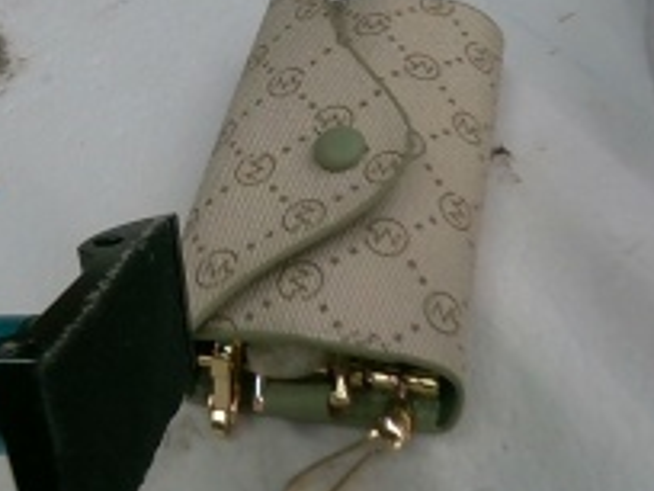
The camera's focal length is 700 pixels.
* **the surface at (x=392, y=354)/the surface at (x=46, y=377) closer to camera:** the surface at (x=46, y=377)
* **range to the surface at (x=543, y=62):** 19.3cm
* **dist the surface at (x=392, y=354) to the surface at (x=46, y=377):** 6.3cm
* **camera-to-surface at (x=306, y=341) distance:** 12.2cm
